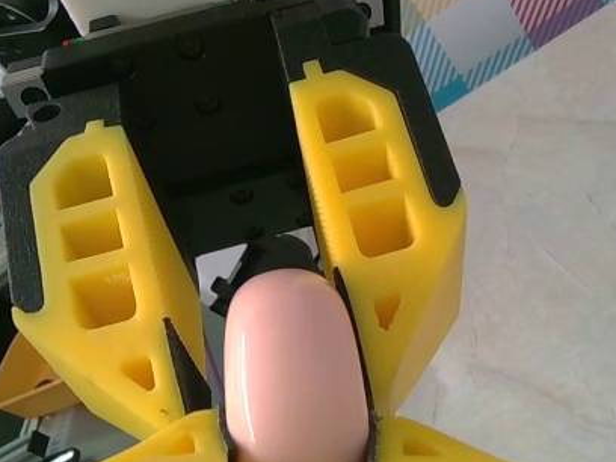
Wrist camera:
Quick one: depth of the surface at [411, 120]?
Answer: The depth is 11.0 cm.
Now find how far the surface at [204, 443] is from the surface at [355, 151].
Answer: About 5.6 cm.
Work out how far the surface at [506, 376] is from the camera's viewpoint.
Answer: Depth: 43.8 cm.
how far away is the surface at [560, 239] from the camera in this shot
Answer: Roughly 48.1 cm.
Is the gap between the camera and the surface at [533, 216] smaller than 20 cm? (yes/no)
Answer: no
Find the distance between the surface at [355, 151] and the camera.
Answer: Around 10.8 cm.
